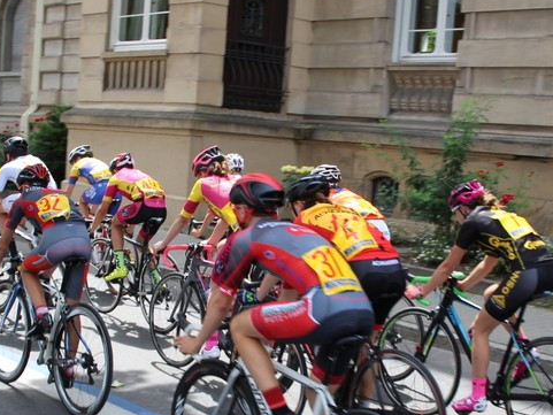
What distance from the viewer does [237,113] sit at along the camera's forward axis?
16.6m

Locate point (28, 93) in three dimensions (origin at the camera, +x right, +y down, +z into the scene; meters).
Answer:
(-6.21, -2.84, 24.99)

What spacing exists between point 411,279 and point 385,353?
2.30 meters

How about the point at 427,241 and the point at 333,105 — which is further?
the point at 333,105

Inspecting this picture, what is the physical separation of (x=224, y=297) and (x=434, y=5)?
11.7 m

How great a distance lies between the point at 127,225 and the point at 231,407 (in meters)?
5.83

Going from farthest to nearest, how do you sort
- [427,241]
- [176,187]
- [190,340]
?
[176,187] > [427,241] > [190,340]

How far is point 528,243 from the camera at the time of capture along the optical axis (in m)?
6.54

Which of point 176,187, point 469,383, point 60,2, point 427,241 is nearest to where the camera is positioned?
point 469,383

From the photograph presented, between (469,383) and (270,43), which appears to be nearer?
(469,383)

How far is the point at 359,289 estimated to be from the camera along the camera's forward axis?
4841 mm

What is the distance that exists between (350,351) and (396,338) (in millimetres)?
2785

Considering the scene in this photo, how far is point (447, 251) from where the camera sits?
12683mm

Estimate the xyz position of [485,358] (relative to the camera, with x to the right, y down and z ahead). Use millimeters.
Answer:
(1404, 1011, 6579)

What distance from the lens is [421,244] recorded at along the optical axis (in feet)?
43.8

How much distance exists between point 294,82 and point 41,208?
34.4 feet

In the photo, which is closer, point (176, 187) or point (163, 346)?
point (163, 346)

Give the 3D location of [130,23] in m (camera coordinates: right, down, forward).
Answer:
(-2.67, -3.36, 18.35)

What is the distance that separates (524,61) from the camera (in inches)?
549

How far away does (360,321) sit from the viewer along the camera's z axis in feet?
15.5

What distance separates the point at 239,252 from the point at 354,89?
1191 cm

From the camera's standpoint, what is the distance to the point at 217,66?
16.3 meters

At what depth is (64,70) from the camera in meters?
22.4
